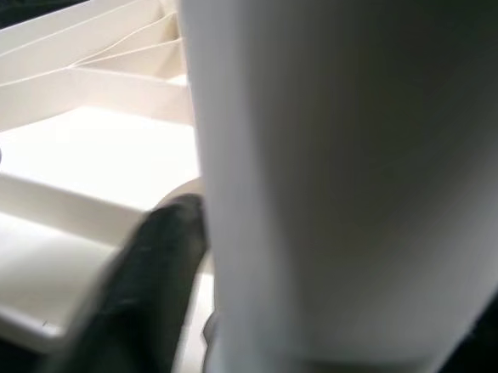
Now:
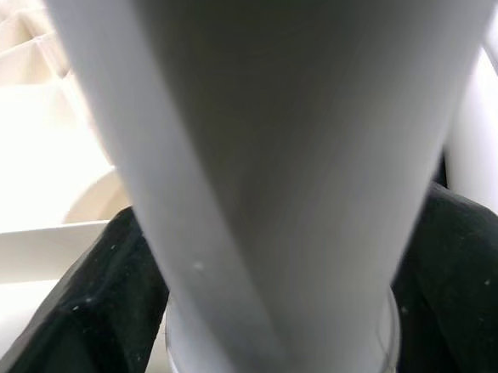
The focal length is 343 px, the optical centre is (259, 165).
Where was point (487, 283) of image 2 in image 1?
out of view
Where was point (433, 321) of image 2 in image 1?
out of view
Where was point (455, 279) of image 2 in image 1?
out of view
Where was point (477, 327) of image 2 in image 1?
out of view
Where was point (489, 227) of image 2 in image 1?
out of view
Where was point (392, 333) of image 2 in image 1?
out of view
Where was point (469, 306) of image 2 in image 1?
out of view
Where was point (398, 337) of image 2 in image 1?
out of view
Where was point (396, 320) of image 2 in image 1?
out of view
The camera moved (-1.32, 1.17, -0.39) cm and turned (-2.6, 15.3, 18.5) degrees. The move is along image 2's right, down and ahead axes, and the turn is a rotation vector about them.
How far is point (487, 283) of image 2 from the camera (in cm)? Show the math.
In image 1: out of view, so can't triangulate
Depth by eye ≈ 5.9 cm
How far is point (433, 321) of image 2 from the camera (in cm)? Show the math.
In image 1: out of view, so can't triangulate
Depth by eye ≈ 7.0 cm
